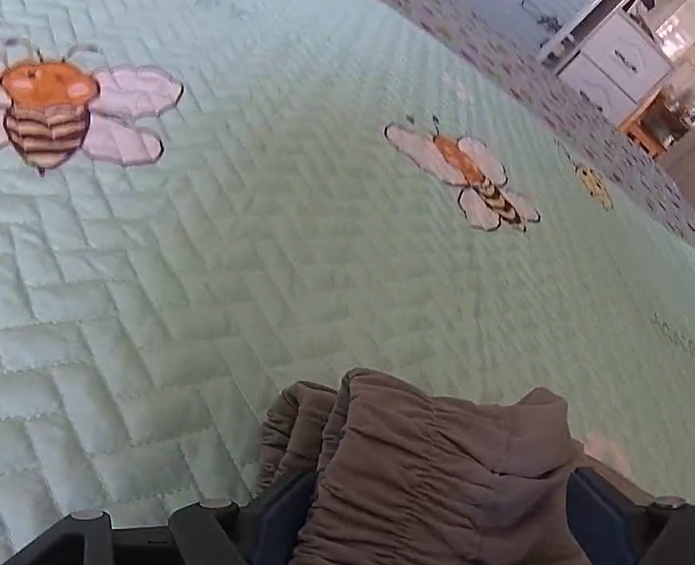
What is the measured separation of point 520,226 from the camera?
0.45 metres

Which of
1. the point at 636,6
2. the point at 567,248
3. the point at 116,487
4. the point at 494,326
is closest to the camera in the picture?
the point at 116,487

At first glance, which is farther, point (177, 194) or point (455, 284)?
point (455, 284)

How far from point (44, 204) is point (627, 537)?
20.4 centimetres

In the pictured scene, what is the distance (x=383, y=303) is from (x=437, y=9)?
3.113 feet

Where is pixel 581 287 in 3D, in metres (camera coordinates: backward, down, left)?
(-0.445, 0.002, -0.185)

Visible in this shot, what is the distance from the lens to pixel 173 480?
0.15 metres

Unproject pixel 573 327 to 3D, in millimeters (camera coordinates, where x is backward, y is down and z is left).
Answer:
(-376, 29, -151)

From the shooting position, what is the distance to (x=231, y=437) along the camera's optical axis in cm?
17.6

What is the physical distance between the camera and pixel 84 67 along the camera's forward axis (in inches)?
10.28

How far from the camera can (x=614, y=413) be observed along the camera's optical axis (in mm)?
325

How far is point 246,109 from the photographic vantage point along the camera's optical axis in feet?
1.05

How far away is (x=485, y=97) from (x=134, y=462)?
2.169 ft

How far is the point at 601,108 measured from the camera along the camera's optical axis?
2311mm

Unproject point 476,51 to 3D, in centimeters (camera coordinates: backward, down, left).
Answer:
(-95.7, -40.6, -21.1)

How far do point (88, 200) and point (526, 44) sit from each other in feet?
7.88

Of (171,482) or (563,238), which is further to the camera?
(563,238)

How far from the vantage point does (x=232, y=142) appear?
291 millimetres

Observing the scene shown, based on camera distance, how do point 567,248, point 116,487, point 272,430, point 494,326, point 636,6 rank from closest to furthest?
point 116,487, point 272,430, point 494,326, point 567,248, point 636,6

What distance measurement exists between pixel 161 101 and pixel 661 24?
2706mm

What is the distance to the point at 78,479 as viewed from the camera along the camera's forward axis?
0.451 feet

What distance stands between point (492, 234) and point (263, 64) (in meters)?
0.20

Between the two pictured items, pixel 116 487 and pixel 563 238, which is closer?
pixel 116 487
